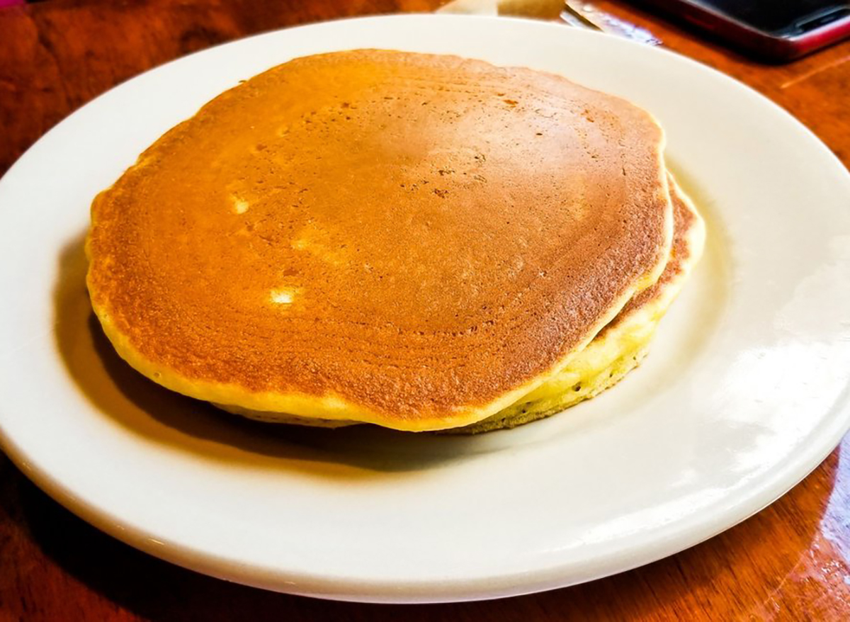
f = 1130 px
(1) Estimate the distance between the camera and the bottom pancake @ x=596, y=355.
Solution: It's about 307 millimetres away.
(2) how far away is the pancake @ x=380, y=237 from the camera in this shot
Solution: Roughly 317 millimetres from the viewpoint.
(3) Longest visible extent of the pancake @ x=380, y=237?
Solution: Best guess, 165 millimetres.
